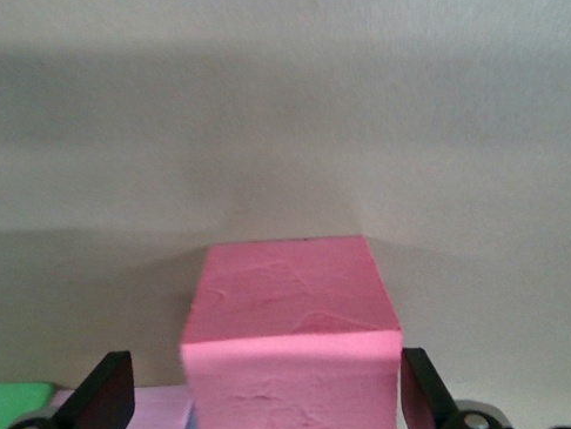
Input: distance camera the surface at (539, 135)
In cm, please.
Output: It's about 15.7 cm away.
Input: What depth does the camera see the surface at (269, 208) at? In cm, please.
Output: I'd say 16.7 cm.
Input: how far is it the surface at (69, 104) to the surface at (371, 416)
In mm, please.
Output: Roughly 137 mm.
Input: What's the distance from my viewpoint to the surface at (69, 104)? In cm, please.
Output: About 15.2 cm from the camera.
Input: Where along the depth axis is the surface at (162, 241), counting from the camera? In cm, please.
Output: Roughly 17.2 cm from the viewpoint.
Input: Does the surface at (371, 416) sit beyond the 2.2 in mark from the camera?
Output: Yes
